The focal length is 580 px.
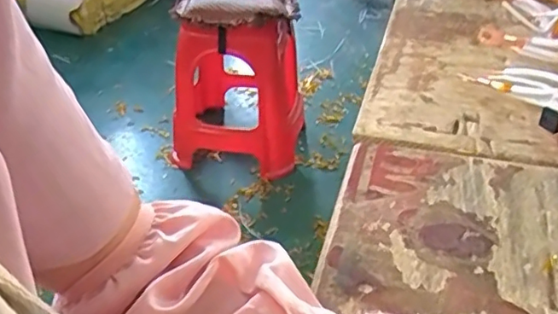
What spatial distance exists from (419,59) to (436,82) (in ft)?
0.229

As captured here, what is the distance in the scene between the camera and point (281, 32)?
5.486 ft

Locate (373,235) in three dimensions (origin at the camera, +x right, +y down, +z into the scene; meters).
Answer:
(0.069, 0.058, 0.422)

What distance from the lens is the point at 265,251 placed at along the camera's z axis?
1.039 feet

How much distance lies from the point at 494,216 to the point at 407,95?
0.659 ft

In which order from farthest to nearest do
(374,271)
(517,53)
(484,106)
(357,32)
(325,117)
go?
(357,32)
(325,117)
(517,53)
(484,106)
(374,271)

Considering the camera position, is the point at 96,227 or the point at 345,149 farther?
the point at 345,149

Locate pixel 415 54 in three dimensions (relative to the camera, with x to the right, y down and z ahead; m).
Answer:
(0.167, -0.125, 0.701)

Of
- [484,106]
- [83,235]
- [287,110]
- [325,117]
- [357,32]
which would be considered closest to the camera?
[83,235]

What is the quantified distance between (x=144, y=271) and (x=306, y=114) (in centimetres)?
178.2

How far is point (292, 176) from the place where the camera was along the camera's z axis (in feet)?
6.007

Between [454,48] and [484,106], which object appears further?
[454,48]

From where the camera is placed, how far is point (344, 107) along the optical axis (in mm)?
2199

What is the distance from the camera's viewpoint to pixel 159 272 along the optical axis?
299 mm

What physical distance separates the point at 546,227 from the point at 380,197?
12.4 cm

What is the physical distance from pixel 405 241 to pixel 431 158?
11.4 centimetres

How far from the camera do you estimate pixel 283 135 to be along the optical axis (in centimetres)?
178.7

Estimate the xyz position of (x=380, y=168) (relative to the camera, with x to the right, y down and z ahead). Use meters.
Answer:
(0.087, 0.010, 0.495)

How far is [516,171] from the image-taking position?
19.25 inches

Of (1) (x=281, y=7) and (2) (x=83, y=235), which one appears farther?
(1) (x=281, y=7)

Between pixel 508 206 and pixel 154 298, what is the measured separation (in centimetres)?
29.7

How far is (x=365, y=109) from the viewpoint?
0.583 metres

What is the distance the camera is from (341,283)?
1.259ft
